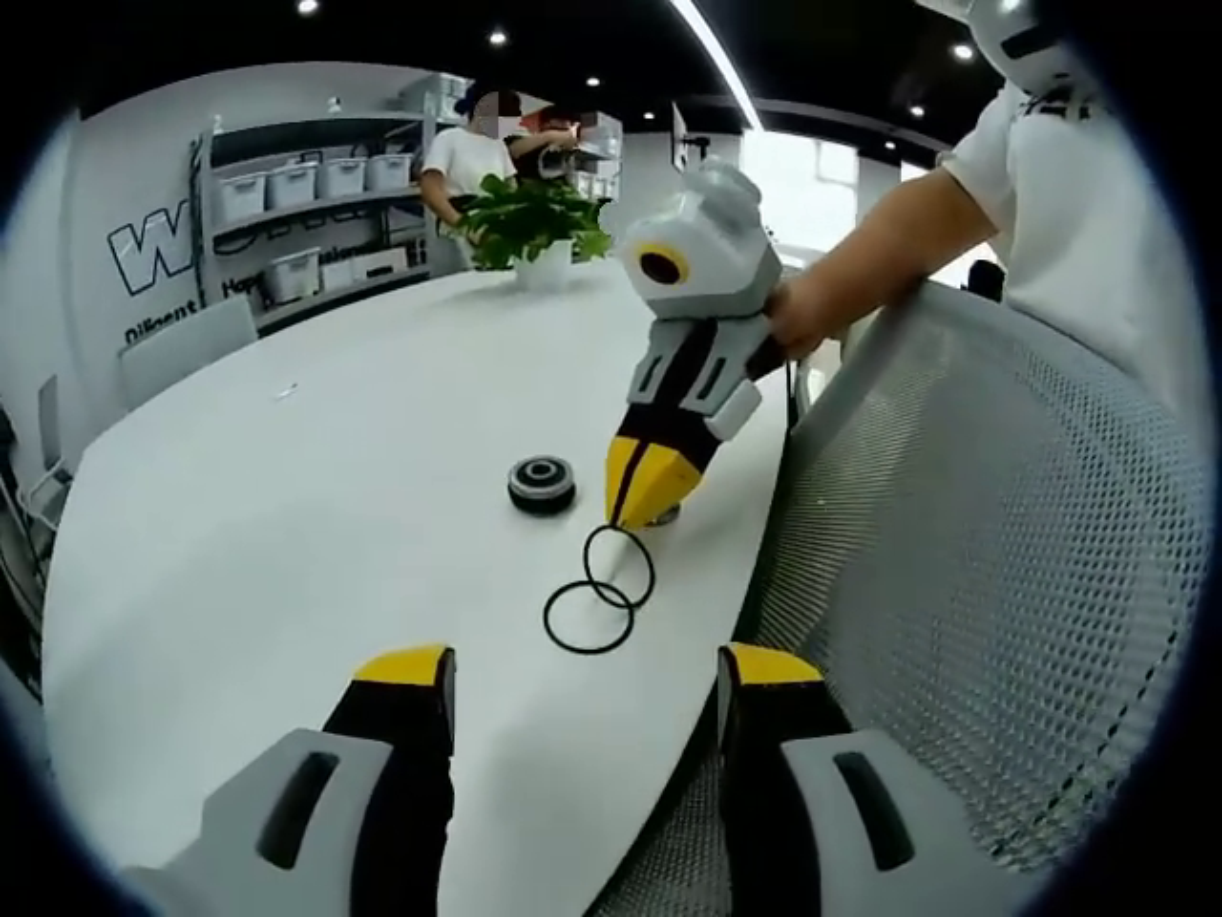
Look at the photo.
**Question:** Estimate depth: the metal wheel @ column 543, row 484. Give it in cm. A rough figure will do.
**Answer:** approx. 25cm

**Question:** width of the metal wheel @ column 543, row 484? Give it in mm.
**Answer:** approx. 42mm

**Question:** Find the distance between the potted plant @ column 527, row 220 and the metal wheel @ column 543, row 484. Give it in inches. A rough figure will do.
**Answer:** approx. 31in

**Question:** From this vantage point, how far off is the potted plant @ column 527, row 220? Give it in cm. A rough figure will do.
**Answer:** approx. 77cm

